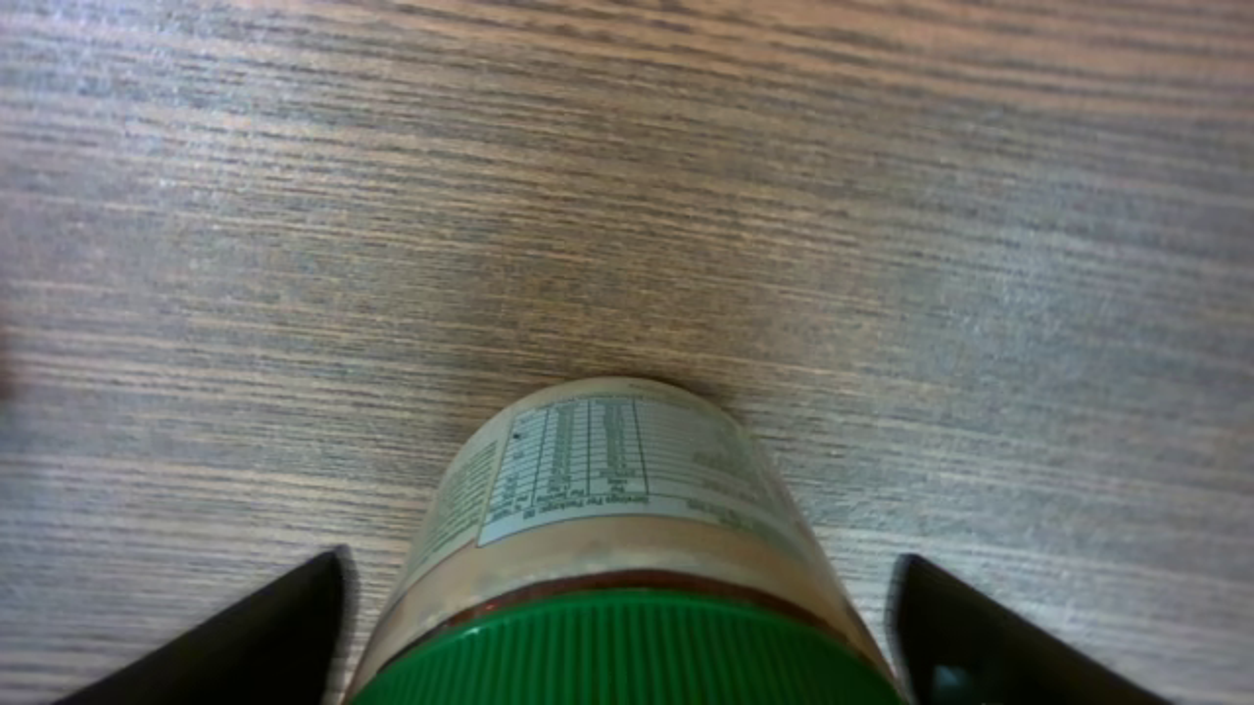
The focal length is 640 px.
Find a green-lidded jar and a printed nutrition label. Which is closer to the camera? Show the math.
Green-lidded jar: pixel (620, 576), depth ≈ 6.7 cm
Printed nutrition label: pixel (612, 457), depth ≈ 9.0 cm
Comparison: 6.7 < 9.0
Closer to the camera: green-lidded jar
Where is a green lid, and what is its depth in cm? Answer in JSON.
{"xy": [608, 645], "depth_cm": 6.0}
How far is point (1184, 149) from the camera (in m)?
0.109
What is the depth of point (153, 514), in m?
0.123
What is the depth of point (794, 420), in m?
0.122
